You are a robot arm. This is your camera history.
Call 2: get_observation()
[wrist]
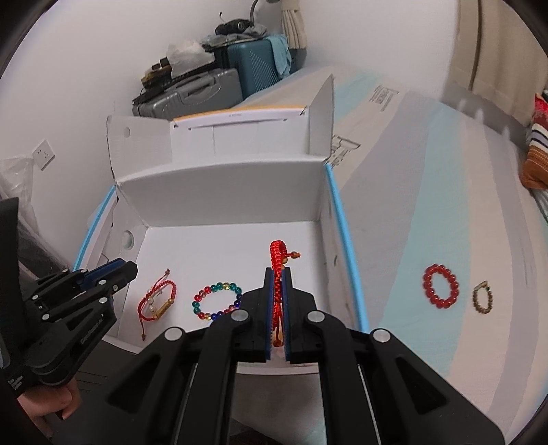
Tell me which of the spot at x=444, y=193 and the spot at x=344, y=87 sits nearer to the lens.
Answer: spot at x=444, y=193
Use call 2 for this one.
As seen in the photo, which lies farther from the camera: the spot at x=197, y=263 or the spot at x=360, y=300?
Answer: spot at x=197, y=263
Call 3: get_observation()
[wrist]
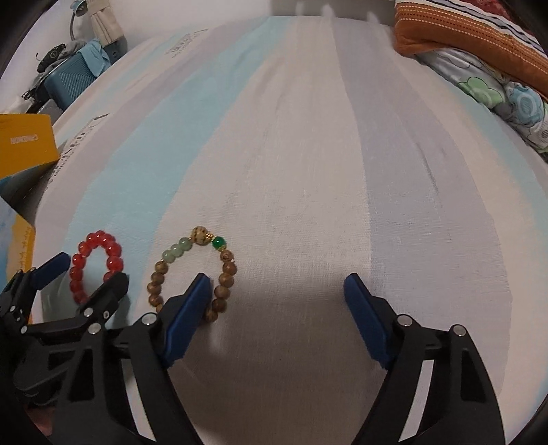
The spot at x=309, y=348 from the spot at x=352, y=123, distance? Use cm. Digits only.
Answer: 20.8
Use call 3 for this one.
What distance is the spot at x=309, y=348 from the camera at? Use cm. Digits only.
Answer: 9.9
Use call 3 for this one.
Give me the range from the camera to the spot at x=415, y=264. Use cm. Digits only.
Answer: 11.9
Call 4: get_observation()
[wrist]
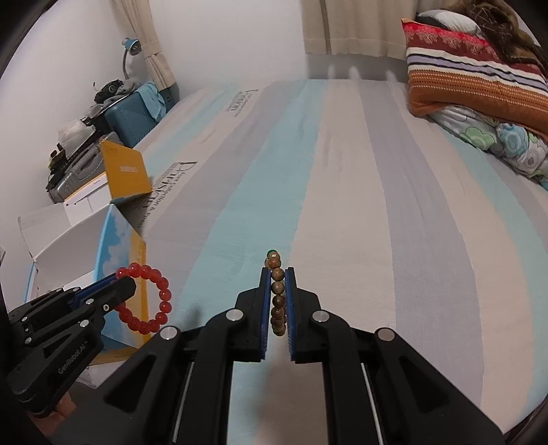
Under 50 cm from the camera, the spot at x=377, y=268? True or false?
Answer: true
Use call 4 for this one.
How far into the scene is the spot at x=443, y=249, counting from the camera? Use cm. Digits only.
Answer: 26.2
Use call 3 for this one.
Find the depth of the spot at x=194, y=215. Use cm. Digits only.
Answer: 14.6
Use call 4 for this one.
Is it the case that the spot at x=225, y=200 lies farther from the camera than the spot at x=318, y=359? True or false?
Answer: true
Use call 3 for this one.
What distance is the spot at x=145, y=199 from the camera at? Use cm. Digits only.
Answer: 15.9
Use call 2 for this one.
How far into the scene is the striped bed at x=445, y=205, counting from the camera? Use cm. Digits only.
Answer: 35.4
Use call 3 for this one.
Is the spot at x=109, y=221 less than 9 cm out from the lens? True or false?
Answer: false
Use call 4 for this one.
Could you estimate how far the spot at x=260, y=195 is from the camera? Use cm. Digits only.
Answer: 40.7
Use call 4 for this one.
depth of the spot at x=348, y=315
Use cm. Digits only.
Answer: 23.4
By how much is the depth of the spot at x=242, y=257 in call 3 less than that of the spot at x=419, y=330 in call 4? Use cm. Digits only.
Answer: 7.1
